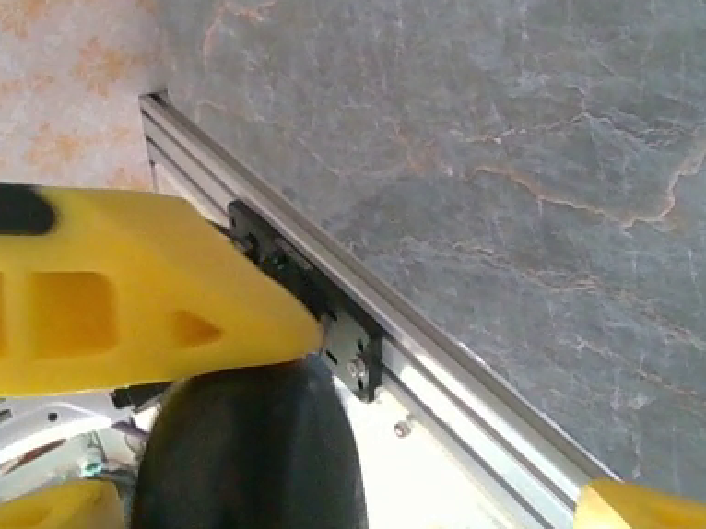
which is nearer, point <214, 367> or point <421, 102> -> point <214, 367>
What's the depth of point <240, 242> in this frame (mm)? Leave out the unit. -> 578
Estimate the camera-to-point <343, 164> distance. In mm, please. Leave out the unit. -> 422
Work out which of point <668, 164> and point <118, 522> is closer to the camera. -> point <118, 522>
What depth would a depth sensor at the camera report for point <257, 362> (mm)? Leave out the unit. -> 90
